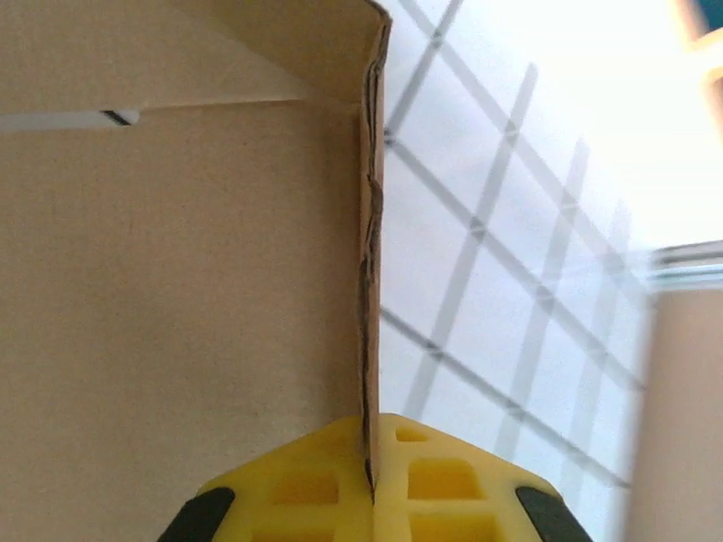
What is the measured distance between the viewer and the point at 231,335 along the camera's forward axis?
0.609 feet

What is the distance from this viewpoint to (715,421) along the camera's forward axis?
1.450ft

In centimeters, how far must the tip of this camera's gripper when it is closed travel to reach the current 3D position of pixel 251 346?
10.8

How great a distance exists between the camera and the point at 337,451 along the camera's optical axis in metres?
0.07

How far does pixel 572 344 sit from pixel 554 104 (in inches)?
8.75

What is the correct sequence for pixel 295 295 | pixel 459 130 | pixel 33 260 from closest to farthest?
pixel 33 260 < pixel 295 295 < pixel 459 130

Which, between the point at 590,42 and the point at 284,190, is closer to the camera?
the point at 284,190

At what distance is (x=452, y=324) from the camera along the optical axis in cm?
30.3

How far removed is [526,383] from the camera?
349 millimetres

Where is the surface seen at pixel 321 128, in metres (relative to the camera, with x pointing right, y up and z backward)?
(-0.019, 0.069, -0.209)

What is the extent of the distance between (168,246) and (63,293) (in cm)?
3.9

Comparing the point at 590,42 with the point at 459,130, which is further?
the point at 590,42

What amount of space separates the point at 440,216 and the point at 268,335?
16.1 cm

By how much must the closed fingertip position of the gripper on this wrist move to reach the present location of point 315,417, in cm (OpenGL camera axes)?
(-2.3, -3.0, -11.0)

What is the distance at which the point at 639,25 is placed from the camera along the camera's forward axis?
0.35m

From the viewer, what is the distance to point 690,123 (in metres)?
0.41

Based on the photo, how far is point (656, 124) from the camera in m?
0.42

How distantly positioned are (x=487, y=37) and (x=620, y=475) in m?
0.42

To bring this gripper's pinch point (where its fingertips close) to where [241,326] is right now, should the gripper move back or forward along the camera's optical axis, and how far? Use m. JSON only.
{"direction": "forward", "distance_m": 0.095}

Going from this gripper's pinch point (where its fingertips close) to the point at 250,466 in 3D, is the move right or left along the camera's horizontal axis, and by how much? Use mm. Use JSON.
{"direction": "left", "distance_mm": 19}

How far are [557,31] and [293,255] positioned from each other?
1.105 feet

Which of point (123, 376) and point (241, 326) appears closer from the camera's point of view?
point (123, 376)

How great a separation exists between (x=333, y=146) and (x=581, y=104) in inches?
13.11

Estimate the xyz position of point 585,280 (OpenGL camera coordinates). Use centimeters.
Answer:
(21.3, -0.5, -42.0)

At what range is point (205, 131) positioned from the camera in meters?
0.18

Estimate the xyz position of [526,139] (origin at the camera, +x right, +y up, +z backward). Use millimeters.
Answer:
(142, 116, -379)

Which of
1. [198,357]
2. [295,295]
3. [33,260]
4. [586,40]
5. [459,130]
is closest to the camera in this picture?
[33,260]
